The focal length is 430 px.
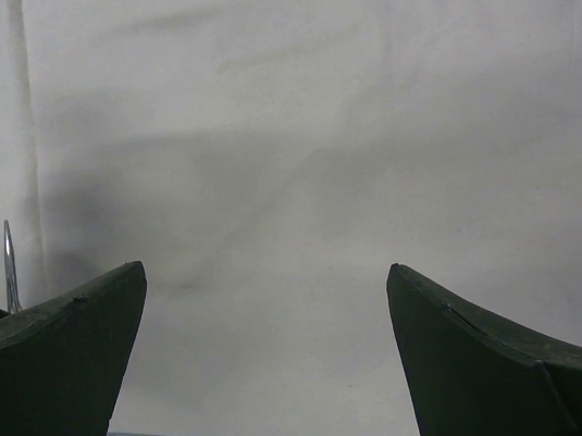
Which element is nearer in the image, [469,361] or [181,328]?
[469,361]

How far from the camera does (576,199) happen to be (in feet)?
0.80

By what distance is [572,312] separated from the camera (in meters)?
0.24

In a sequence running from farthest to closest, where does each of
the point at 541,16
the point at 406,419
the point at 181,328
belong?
the point at 181,328, the point at 406,419, the point at 541,16

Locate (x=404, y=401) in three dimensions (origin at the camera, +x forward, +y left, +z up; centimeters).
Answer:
(26.7, -7.1, -11.5)

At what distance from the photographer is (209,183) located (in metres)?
0.29

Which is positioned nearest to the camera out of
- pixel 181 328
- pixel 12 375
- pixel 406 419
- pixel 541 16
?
pixel 12 375

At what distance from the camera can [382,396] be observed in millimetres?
270

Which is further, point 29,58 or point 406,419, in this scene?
point 29,58

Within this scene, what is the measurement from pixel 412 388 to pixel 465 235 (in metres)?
0.15

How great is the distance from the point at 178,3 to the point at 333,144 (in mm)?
146

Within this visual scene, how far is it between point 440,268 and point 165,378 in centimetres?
20.4

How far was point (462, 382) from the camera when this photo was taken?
0.09 meters

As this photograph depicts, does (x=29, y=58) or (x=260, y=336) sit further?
(x=29, y=58)

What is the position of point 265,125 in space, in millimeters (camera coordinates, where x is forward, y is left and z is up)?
(281, 17, 60)

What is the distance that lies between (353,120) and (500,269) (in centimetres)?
12.5

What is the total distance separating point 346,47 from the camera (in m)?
0.27

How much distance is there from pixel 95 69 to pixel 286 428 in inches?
11.33

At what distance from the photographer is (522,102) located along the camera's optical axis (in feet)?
0.81

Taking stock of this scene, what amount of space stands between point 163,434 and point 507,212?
276 mm

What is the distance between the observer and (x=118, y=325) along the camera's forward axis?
0.12m

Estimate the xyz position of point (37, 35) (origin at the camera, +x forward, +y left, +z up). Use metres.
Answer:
(0.317, 0.192, 0.139)

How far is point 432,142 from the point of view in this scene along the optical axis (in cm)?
25.8
